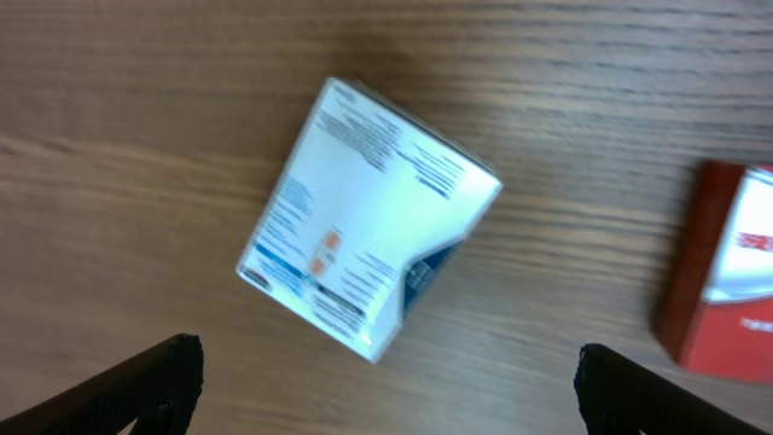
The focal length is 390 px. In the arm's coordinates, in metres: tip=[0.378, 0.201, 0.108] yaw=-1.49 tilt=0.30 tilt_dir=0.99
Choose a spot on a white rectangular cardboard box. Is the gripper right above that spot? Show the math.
White rectangular cardboard box: at (382, 197)
Where the gripper would land: (429, 249)
Offset right in the image ~ -0.021 m
Offset up in the image ~ 0.022 m
Image right, in the arm's axes = (cos(yaw), sin(yaw)) = (cos(-1.49), sin(-1.49)) = (0.081, -0.997)
Image up, in the arm's axes = (-sin(yaw), cos(yaw)) = (0.997, 0.081)
Move = offset right * image right + offset up * image up = -0.021 * (0.081, -0.997) + 0.022 * (0.997, 0.081) = (0.020, 0.023) m
New position = tip + move = (0.378, 0.201) + (0.020, 0.023) = (0.398, 0.224) m
Distance to move = sqrt(0.020**2 + 0.023**2) = 0.030 m
Lined up (within 0.02 m)? 0.030 >= 0.02, so no
